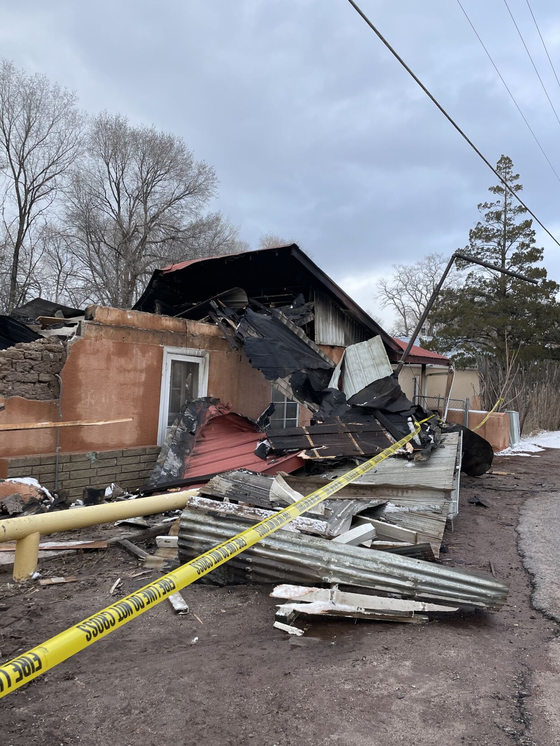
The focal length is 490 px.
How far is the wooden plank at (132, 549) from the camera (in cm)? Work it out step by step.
Edge pixels: (117, 540), (145, 558)
Actual size ≈ 33.0 cm
Size in the image = √((145 − 117)² + (558 − 540)²) = 33 px
Depth = focal length × actual size ÷ size in the image = 490 × 33.0 ÷ 33 = 490.0 cm
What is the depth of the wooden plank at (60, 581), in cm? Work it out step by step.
Edge pixels: (38, 582), (77, 578)
Actual size ≈ 32.2 cm
Size in the image = √((77 − 38)² + (582 − 578)²) = 39 px
Depth = focal length × actual size ÷ size in the image = 490 × 32.2 ÷ 39 = 404.6 cm
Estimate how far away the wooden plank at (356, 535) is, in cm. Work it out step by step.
Edge pixels: (332, 541), (373, 526)
Actual size ≈ 36.2 cm
Size in the image = √((373 − 332)² + (541 − 526)²) = 44 px
Depth = focal length × actual size ÷ size in the image = 490 × 36.2 ÷ 44 = 403.1 cm
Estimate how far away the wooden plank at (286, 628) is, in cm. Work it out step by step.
Edge pixels: (273, 624), (303, 634)
Actual size ≈ 20.8 cm
Size in the image = √((303 − 273)² + (634 − 624)²) = 32 px
Depth = focal length × actual size ÷ size in the image = 490 × 20.8 ÷ 32 = 318.5 cm
